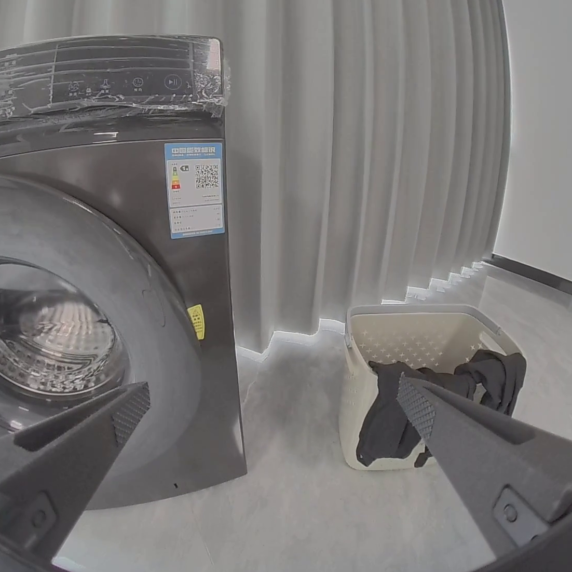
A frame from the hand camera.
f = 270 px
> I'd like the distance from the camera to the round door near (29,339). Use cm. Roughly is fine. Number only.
35
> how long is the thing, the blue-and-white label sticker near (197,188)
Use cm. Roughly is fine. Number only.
11
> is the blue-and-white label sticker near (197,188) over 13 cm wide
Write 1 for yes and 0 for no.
0
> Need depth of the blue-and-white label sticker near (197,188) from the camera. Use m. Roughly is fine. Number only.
0.30
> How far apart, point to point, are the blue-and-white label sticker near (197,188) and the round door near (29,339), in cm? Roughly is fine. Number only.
39
